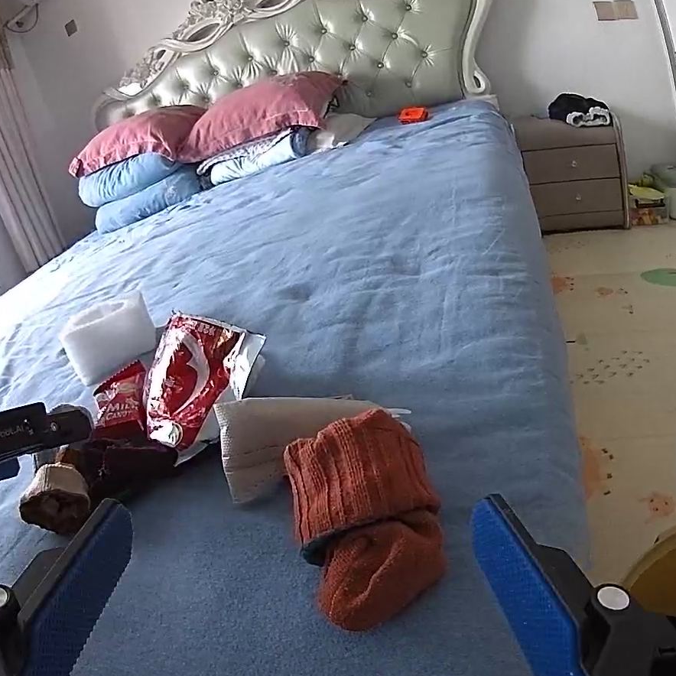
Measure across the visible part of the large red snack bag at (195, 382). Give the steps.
True size ≈ 7.2 cm
Edge pixels: (172, 446), (219, 321)
Size in the image = √((219 - 172)² + (446 - 321)²) = 134 px
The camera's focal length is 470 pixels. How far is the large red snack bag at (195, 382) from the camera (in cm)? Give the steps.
Distance = focal length × true size / size in the image = 470 × 7.2 / 134 = 25.3 cm
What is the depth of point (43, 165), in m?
2.250
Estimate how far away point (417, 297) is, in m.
0.357
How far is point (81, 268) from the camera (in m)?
1.216
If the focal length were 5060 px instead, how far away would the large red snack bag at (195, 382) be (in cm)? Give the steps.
Distance = focal length × true size / size in the image = 5060 × 7.2 / 134 = 271.9 cm
